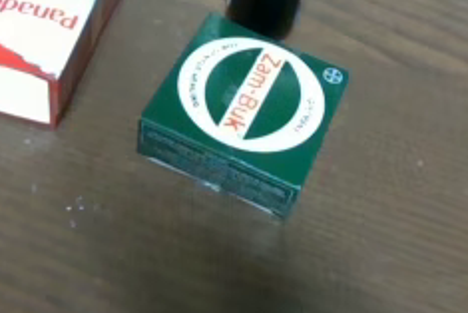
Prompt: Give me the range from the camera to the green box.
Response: 0.234 m

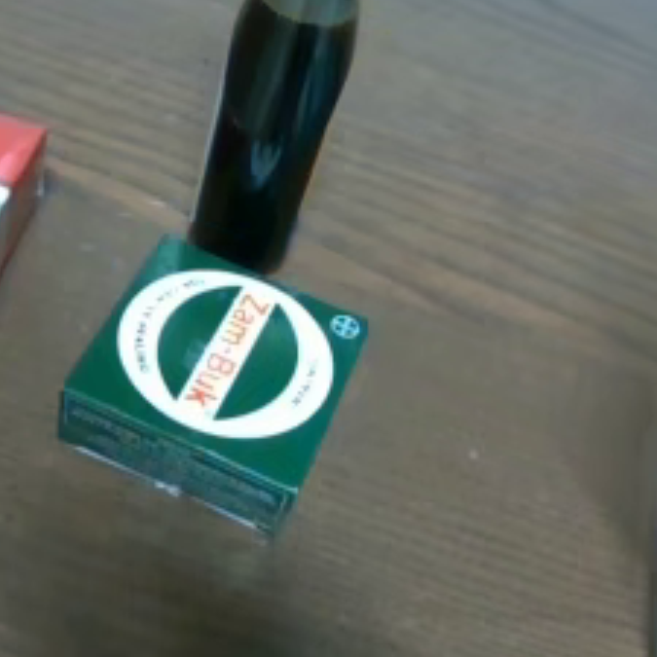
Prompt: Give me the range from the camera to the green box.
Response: 0.236 m

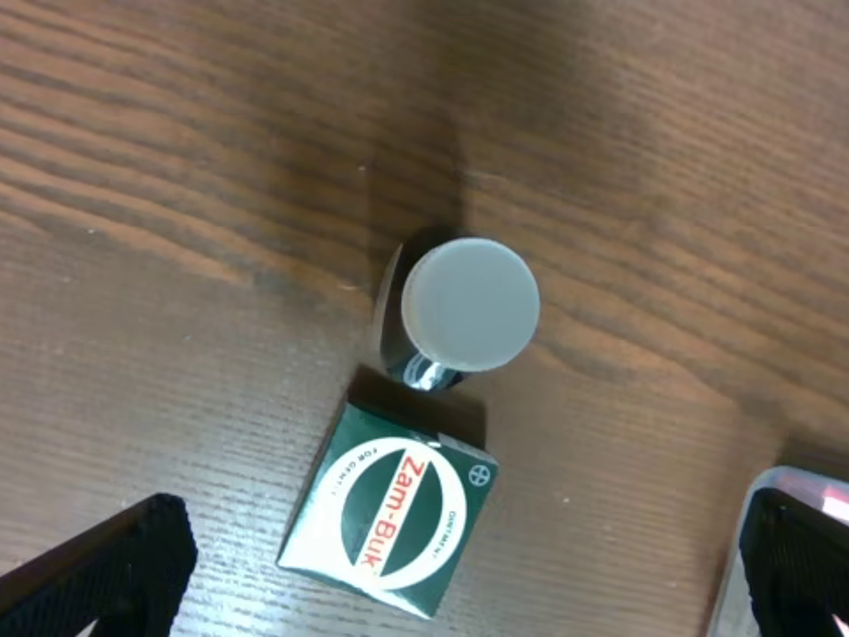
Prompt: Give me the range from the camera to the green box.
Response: 0.209 m

